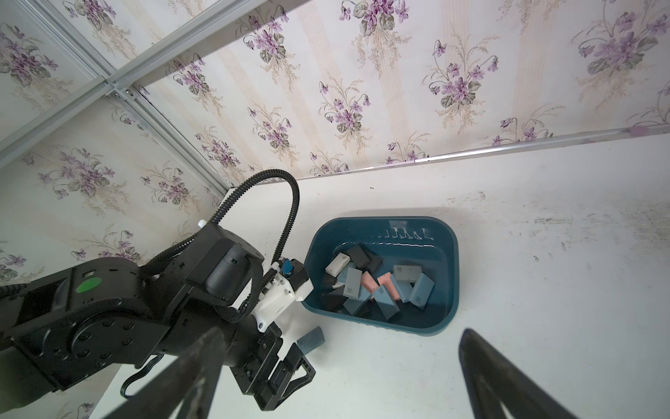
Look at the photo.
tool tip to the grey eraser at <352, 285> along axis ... 23.2 centimeters
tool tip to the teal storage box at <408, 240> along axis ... 28.9 centimeters
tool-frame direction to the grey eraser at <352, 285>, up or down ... Down
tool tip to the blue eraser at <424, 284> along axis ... 21.3 centimeters
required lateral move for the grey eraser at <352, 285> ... Right
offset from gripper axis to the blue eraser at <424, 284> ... 13.2 centimeters to the right; 17.0 centimeters down
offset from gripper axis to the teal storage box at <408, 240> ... 12.4 centimeters to the right; 14.7 centimeters down
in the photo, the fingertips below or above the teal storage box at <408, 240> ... Below
